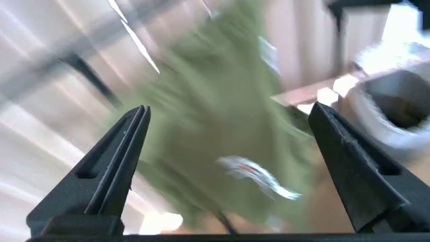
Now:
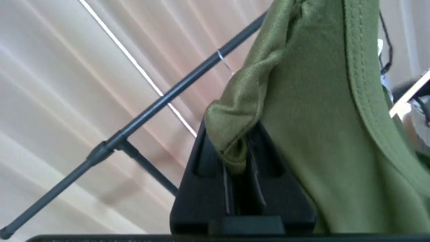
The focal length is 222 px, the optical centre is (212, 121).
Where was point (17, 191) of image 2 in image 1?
out of view
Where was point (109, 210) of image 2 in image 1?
[57, 137]
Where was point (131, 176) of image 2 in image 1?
[82, 105]
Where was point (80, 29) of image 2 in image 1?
out of view
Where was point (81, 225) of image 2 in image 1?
[24, 150]
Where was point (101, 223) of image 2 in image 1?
[48, 150]
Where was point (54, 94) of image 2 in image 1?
out of view
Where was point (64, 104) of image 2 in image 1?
out of view
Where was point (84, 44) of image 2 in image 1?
out of view
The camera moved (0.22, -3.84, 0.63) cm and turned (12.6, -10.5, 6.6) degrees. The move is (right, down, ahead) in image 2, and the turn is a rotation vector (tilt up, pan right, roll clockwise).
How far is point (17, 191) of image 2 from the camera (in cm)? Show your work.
In image 1: out of view, so can't triangulate
Depth by eye: about 59.2 cm
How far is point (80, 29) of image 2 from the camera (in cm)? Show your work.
In image 1: out of view, so can't triangulate
Depth by eye: about 53.0 cm
